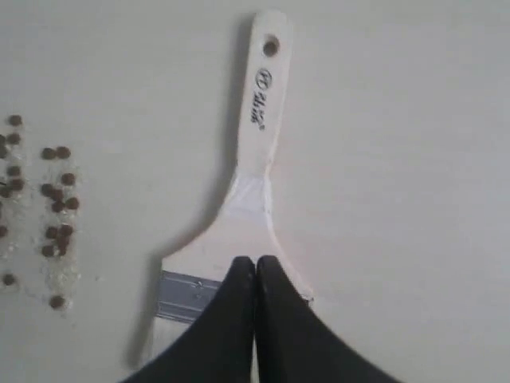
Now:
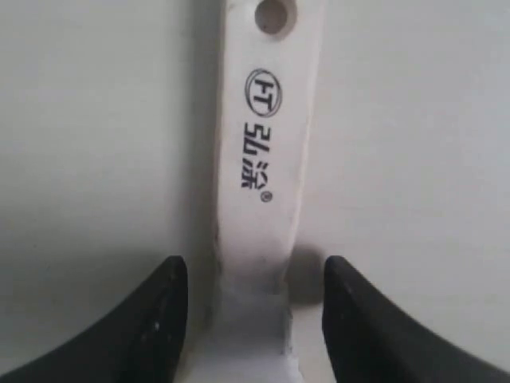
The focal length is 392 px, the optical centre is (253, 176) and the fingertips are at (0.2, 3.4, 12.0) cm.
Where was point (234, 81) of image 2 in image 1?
[251, 73]
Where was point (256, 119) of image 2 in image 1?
[260, 90]
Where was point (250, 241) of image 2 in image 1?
[252, 148]
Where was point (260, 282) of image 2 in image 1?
[255, 172]
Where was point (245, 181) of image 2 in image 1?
[252, 119]
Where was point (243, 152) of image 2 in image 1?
[252, 105]
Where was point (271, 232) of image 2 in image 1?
[262, 145]
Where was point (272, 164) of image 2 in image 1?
[265, 112]
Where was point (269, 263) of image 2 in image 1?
[260, 162]
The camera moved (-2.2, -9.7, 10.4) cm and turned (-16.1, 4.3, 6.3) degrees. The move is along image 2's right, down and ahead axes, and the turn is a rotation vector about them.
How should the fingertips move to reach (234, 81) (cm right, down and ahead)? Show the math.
Same point in image 1: (251, 73)
Lens distortion: small
Without the rotation = (251, 73) rotated by (16.1, -4.3, -6.3) degrees = (200, -56)
Disparity in y = -56 - 81 = -137 px
Pixels from centre = -56 - 176 = -232 px
Depth = (focal length * move down - pixels from centre * move ahead) / disparity = (392 * (-9.7) - (-232) * 10.4) / (-137) = (-3802.4 - (-2412.8)) / (-137) = -1389.6 / (-137) = 10.1 cm
Right of the camera = (x - centre x) * depth / focal length = (234 - 253) * 10.1 / 392 = -0.5 cm
Down from the camera = (y - centre y) * depth / focal length = (81 - 176) * 10.1 / 392 = -2.4 cm
From the fingertips = (right, down, depth) - fingertips = (-0.5, -2.4, 10.1) - (0.2, 3.4, 12.0) = (-0.7, -5.8, -1.9) cm
Between the fingers? no
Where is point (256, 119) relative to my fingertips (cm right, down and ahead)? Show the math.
Same point in image 1: (260, 90)
Lens distortion: small
Without the rotation = (260, 90) rotated by (16.1, -4.3, -6.3) degrees = (212, -35)
Disparity in y = -35 - 119 = -154 px
Pixels from centre = -35 - 176 = -211 px
Depth = (focal length * move down - pixels from centre * move ahead) / disparity = (392 * (-9.7) - (-211) * 10.4) / (-154) = (-3802.4 - (-2194.4)) / (-154) = -1608 / (-154) = 10.4 cm
Right of the camera = (x - centre x) * depth / focal length = (256 - 253) * 10.4 / 392 = 0.1 cm
Down from the camera = (y - centre y) * depth / focal length = (119 - 176) * 10.4 / 392 = -1.5 cm
From the fingertips = (right, down, depth) - fingertips = (0.1, -1.5, 10.4) - (0.2, 3.4, 12.0) = (-0.1, -4.9, -1.6) cm
Between the fingers? no
